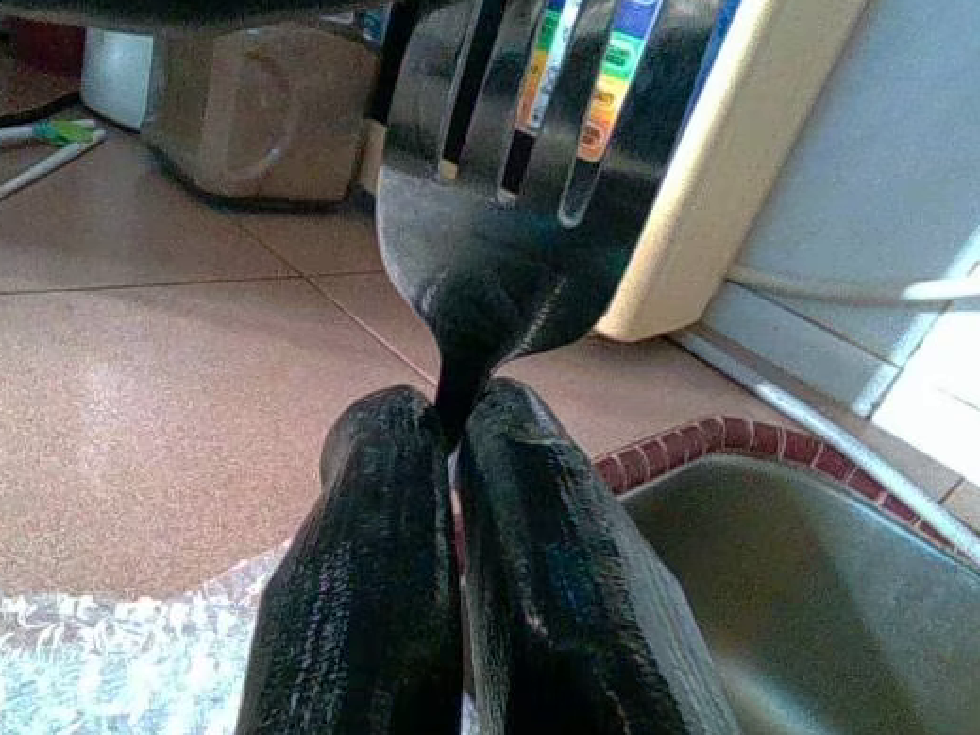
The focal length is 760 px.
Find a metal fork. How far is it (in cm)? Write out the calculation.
Location: (508, 276)
Edge pixels: (391, 120), (649, 207)
Size in the image = √((649 − 391)² + (207 − 120)²) = 272 px
Physical size ≈ 3.6 cm
Depth = focal length × physical size ÷ size in the image = 760 × 3.6 ÷ 272 = 10.1 cm
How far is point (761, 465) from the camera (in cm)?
39.3
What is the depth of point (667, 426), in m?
0.371
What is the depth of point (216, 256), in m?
0.396
